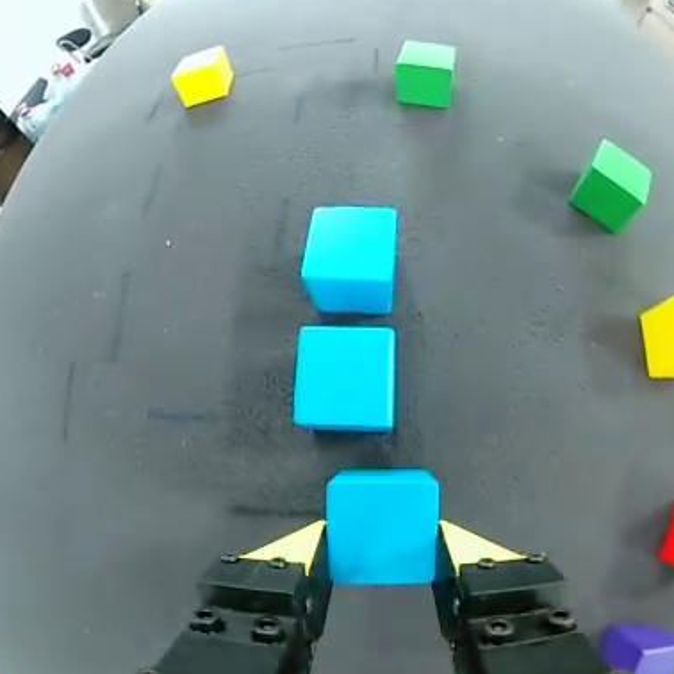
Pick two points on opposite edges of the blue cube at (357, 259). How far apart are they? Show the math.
Physical span ~ 3.0 cm
Edge pixels: (304, 258), (395, 261)
Span in the image = sqrt((395 - 304)**2 + (261 - 258)**2) = 91 px
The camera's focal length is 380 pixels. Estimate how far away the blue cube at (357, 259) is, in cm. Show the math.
Depth = focal length * physical span / span in the image = 380 * 3.0 / 91 = 12.5 cm
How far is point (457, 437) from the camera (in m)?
0.138
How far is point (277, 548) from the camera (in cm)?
8.7
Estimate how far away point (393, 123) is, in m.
0.168
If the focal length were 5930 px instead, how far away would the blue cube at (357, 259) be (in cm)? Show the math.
Depth = focal length * physical span / span in the image = 5930 * 3.0 / 91 = 195.5 cm
